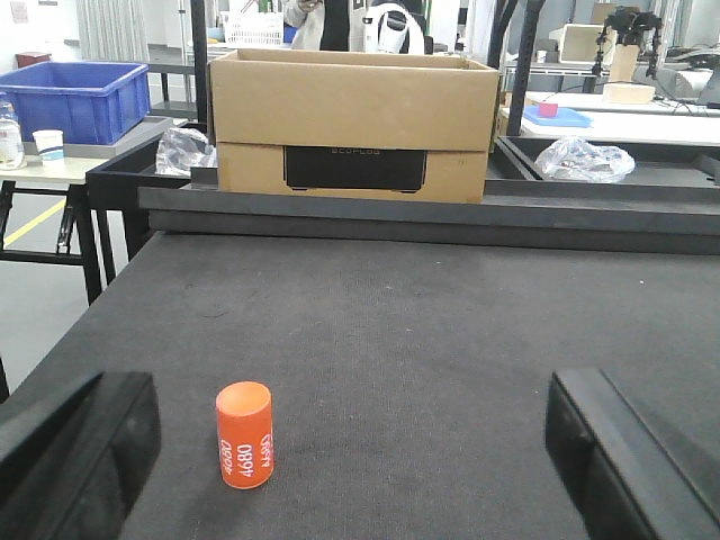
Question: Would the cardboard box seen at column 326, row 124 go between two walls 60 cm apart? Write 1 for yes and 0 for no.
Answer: 1

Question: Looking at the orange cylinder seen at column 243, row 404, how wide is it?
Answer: 4.3 cm

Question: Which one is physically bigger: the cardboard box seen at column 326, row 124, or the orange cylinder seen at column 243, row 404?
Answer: the cardboard box

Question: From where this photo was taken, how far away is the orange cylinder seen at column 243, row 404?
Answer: 46.2 cm

